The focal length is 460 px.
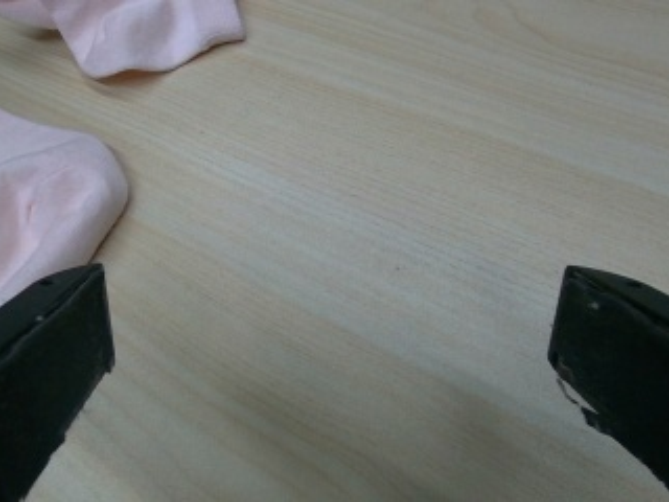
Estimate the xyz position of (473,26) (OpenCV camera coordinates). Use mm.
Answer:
(54, -88, 182)

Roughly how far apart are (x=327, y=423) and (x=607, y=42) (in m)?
0.168

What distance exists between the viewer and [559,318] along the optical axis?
0.285ft

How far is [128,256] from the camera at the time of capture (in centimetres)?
14.4

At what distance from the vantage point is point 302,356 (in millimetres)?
129

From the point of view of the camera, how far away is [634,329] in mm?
72

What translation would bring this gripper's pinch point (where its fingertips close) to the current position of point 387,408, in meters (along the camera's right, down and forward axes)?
(0.016, 0.035, 0.010)

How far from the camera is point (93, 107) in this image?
173mm

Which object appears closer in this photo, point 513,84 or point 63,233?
point 63,233

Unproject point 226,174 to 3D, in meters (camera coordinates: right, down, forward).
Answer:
(-0.038, -0.027, 0.156)

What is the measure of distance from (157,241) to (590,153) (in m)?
0.144

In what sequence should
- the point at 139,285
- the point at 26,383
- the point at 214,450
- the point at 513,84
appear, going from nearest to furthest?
the point at 26,383 < the point at 214,450 < the point at 139,285 < the point at 513,84

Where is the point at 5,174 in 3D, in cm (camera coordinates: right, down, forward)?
(-11.2, -2.6, 14.3)

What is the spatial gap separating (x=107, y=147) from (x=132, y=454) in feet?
0.359

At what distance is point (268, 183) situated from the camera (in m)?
0.154

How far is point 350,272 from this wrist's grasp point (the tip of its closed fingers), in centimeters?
2.7

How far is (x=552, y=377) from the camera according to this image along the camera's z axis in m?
0.125

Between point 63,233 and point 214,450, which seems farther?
point 63,233

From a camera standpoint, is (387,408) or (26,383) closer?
(26,383)

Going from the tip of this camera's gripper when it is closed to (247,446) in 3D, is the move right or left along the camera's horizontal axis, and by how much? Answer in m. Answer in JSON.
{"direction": "left", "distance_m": 0.021}

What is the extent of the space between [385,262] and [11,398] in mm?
104

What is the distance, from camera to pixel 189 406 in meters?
0.123

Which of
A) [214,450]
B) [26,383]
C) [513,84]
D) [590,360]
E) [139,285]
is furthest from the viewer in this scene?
[513,84]

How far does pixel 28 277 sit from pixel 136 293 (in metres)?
0.034

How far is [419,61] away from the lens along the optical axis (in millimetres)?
176

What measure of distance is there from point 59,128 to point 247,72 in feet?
0.247

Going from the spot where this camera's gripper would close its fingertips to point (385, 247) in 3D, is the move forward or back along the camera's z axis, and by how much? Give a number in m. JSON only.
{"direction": "forward", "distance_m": 0.030}
